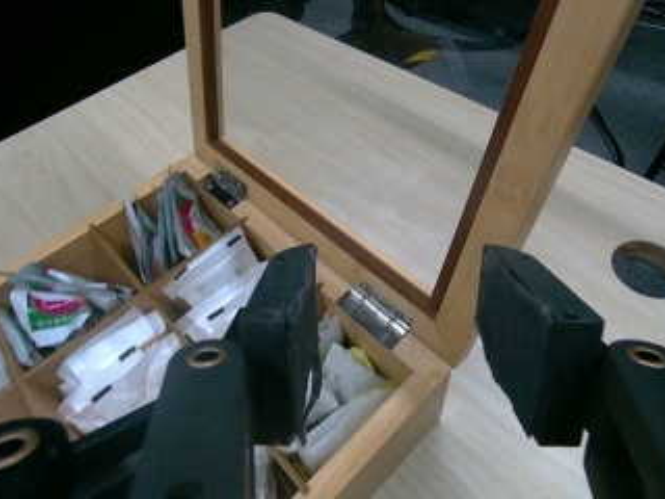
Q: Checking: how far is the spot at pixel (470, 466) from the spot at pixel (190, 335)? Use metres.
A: Looks like 0.170 m.
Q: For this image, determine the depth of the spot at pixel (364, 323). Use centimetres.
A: Approximately 22.7 cm.
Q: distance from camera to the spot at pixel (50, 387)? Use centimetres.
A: That's 24.1 cm.
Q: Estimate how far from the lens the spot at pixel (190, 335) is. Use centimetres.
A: That's 24.8 cm.
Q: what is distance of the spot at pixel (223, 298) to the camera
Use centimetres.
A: It's roughly 25.5 cm from the lens.
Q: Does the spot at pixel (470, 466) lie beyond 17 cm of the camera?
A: yes
